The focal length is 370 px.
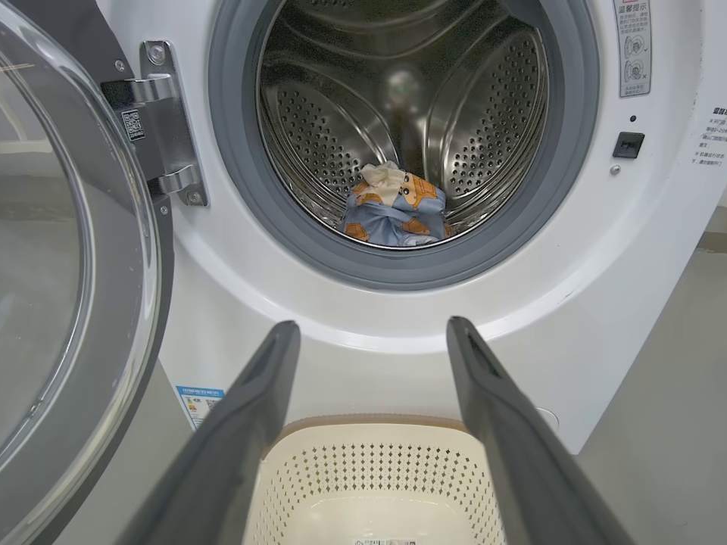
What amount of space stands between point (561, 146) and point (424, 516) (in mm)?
462

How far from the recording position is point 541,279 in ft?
1.213

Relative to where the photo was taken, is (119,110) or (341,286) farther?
(341,286)

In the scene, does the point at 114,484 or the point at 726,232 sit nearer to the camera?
the point at 114,484

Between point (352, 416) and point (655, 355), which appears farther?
point (655, 355)

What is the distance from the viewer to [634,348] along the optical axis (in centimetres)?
39.1

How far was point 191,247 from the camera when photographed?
36.8 cm

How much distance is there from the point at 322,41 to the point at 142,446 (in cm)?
66.2

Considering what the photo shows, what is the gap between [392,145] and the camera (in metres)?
0.632

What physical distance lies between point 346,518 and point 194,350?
0.287 metres

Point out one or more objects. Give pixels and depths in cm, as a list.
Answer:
- washing machine door (29, 265): 21.4 cm
- clothes (397, 209): 45.8 cm
- perforated steel drum (491, 98): 53.4 cm
- basket (374, 461): 47.6 cm
- metal hinge (161, 129): 28.9 cm

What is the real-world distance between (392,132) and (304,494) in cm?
56.0

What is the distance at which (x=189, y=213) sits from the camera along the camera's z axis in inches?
13.95

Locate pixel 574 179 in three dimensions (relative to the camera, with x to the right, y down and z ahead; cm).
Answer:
(18.5, -8.2, 31.2)

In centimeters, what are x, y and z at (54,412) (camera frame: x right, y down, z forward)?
(-18.5, 8.4, 22.3)

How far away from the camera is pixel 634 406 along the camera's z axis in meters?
0.593

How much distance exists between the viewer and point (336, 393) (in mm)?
471

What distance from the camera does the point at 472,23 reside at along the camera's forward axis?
0.489 meters
